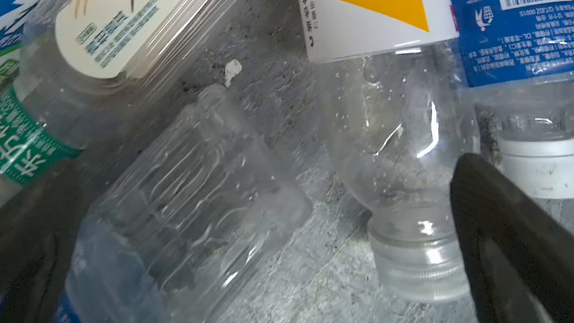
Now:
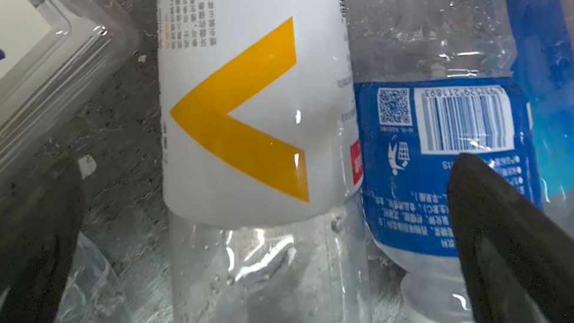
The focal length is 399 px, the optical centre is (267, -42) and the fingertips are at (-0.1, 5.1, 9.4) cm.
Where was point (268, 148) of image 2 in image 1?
out of view
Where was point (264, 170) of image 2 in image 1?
[396, 11]
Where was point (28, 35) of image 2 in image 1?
out of view
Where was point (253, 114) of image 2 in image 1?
out of view
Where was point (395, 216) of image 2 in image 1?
[487, 60]
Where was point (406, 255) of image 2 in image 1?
[497, 87]
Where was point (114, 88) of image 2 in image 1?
[248, 10]
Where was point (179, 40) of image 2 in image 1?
out of view
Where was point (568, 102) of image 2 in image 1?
out of view
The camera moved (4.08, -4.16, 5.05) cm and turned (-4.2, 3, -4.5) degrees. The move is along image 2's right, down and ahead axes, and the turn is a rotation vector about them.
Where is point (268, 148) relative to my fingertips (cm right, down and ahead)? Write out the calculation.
In image 1: out of view, so can't triangulate
Depth ≈ 10.8 cm
Right of the camera ≈ 0.0 cm
Down from the camera ≈ 4.8 cm
From the fingertips = (right, down, depth) - fingertips = (0.0, 4.8, 10.8) - (-0.1, 5.1, 9.4) = (0.1, -0.3, 1.4) cm
Would closing now pinch that exact spot? maybe
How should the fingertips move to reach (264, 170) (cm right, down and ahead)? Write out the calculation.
In image 1: (396, 11)
Lens distortion: small
Corrected for the turn = (396, 11) rotated by (4.2, -3, 4.5) degrees = (369, -10)
Disparity in y = -10 - 170 = -180 px
Pixels from centre = -10 - (-42) = 32 px
Depth = (focal length * move down - pixels from centre * move ahead) / disparity = (399 * (-4.16) - 32 * 5.05) / (-180) = (-1659.84 - 161.6) / (-180) = -1821.44 / (-180) = 10.1 cm
Right of the camera ≈ -0.1 cm
Down from the camera ≈ 5.0 cm
From the fingertips = (right, down, depth) - fingertips = (-0.1, 5.0, 10.1) - (-0.1, 5.1, 9.4) = (0.0, -0.1, 0.7) cm
Would closing now pinch that exact spot? maybe
